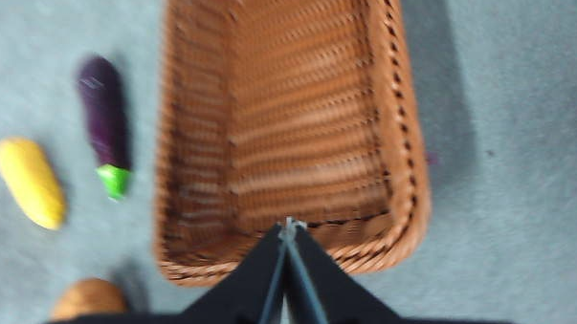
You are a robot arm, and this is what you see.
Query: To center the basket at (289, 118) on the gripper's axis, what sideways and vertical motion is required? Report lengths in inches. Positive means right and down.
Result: (-0.1, 1.1)
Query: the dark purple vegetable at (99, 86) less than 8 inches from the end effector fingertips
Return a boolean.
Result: False
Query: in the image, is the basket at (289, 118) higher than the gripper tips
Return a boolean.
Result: True
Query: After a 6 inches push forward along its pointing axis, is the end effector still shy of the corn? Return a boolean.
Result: True
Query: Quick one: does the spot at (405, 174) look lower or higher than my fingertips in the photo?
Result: Higher
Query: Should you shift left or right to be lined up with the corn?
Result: left
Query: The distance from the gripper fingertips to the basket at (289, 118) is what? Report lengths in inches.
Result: 8.5
